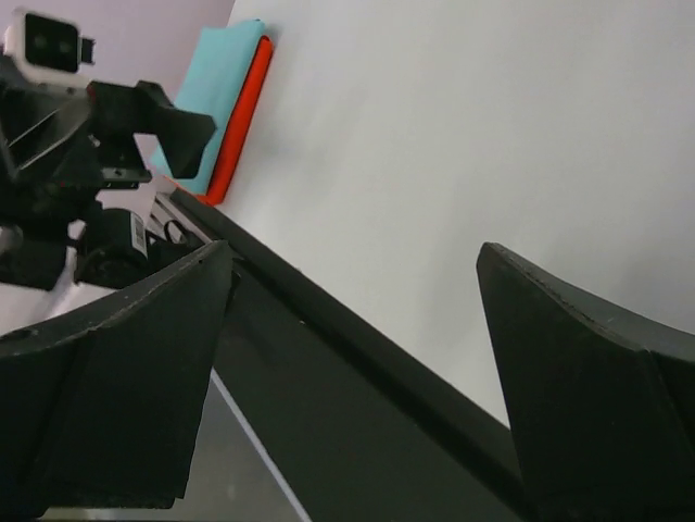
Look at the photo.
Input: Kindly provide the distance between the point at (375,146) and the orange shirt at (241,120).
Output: 0.315 m
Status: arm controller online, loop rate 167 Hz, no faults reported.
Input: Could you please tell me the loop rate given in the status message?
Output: The loop rate is 167 Hz.
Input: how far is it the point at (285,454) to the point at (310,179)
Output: 0.291 m
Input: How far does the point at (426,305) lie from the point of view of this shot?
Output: 0.311 m
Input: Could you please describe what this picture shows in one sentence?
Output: Two dark gripper fingers frame a tilted view of a white tabletop with a black edge, with what look like folded teal and red cloths at the far corner and another robotic arm at the left.
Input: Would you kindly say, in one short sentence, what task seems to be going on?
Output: The robot seems to be folding or stacking cloths on a table.
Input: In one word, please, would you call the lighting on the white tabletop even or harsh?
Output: Even
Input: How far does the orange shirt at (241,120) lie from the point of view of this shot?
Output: 0.636 m
